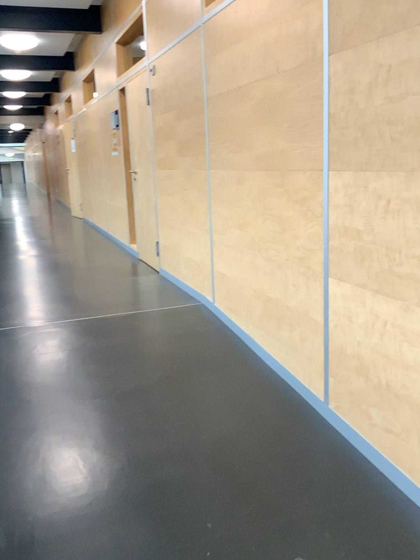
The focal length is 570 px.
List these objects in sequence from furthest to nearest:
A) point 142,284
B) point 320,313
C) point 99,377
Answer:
point 142,284
point 99,377
point 320,313

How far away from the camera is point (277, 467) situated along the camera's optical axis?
95.9 inches

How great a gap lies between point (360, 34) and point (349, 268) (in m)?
0.96

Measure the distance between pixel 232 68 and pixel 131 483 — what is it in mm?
2454

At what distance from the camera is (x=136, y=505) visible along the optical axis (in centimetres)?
222

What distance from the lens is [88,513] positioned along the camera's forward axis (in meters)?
2.17

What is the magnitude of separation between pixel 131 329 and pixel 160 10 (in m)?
2.53

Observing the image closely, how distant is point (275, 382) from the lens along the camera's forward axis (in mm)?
3217

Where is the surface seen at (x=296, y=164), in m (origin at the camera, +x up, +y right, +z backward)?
(0.58, 0.44, -2.84)

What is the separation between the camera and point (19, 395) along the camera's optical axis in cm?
307

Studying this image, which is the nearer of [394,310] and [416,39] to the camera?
[416,39]

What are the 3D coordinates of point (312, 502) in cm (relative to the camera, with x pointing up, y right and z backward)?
(-86, 40, -222)

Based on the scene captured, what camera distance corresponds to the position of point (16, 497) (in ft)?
7.44

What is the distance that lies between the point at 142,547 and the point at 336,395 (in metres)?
1.19

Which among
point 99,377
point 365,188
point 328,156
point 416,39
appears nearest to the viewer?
point 416,39

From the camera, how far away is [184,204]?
15.0 ft

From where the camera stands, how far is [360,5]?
2.20 meters

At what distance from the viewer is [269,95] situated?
9.83 ft

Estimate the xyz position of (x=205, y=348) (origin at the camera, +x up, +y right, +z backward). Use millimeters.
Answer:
(-441, -26, -3683)

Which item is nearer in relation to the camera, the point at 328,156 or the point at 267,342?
the point at 328,156

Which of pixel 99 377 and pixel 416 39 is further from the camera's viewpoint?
pixel 99 377

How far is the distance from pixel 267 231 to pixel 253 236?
190 mm

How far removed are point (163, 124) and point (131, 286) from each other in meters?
1.44
